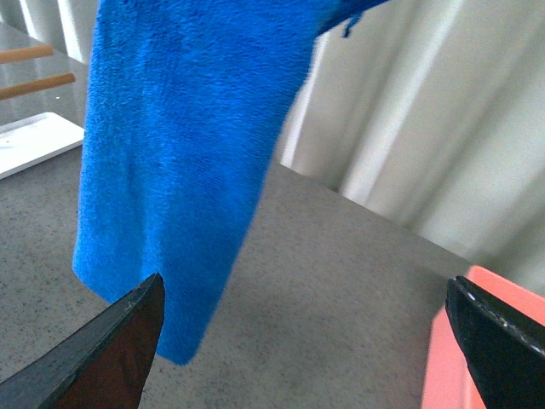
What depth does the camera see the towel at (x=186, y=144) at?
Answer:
14.7 centimetres from the camera.
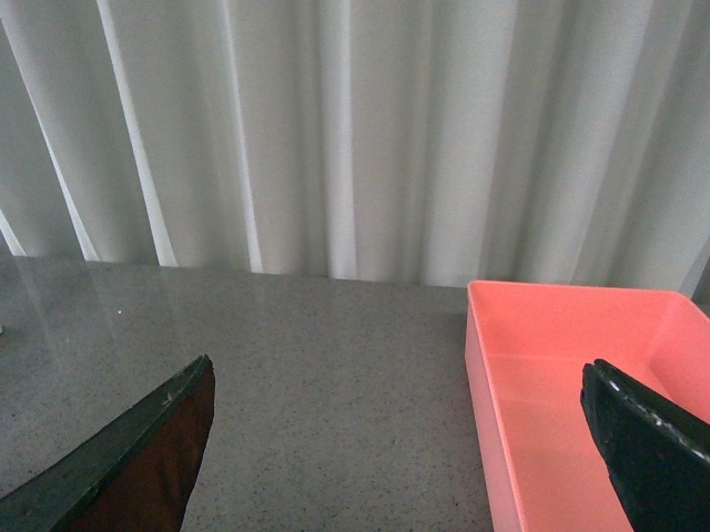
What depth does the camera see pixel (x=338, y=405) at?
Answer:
48.5 centimetres from the camera.
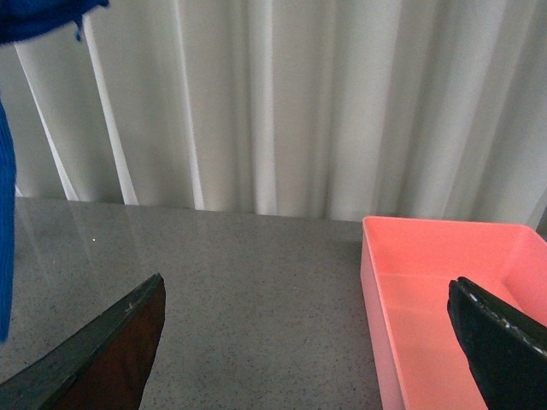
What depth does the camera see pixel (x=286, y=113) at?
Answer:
61.2 centimetres from the camera.
